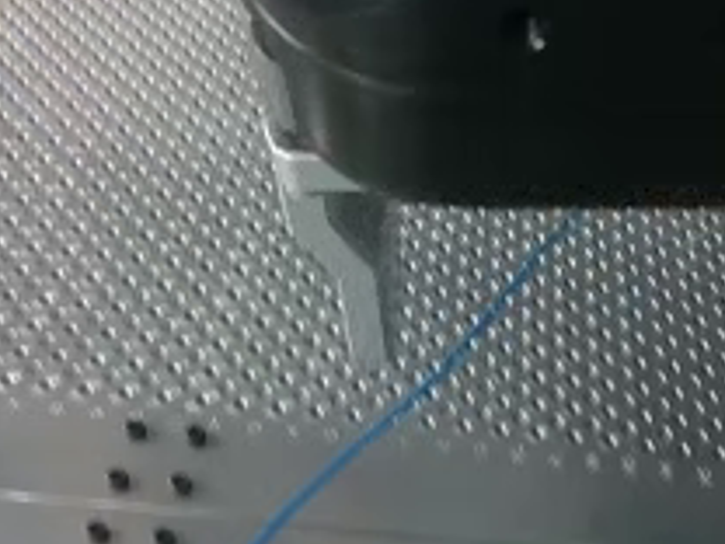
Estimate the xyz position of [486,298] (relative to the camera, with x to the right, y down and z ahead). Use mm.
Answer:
(75, 16, 637)

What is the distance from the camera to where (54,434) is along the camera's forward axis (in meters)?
0.556

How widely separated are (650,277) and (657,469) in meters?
0.151

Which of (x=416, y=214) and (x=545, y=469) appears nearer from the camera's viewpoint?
(x=545, y=469)

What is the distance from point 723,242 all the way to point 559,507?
0.251 metres

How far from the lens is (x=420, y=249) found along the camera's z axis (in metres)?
0.666

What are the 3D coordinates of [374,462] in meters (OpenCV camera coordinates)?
(0.006, 0.098, 0.546)

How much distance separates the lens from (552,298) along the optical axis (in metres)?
0.639

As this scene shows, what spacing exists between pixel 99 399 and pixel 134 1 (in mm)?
400

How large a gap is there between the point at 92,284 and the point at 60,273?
0.020 m

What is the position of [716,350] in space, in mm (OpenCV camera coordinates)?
(210, 47, 610)

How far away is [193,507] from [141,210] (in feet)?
0.739

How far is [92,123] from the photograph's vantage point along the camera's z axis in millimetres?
746

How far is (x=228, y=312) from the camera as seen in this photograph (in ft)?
2.041

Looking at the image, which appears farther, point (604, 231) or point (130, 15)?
point (130, 15)

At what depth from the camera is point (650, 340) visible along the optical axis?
2.016 ft

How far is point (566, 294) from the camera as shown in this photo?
641 millimetres

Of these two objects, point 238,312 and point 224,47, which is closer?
point 238,312

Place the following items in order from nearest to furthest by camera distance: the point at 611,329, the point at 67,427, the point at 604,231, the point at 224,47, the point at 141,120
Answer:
the point at 67,427, the point at 611,329, the point at 604,231, the point at 141,120, the point at 224,47

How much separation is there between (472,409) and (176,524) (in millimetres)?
164

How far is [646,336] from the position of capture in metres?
0.616

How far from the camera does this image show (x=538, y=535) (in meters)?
0.515

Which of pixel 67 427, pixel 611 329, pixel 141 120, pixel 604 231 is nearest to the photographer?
pixel 67 427
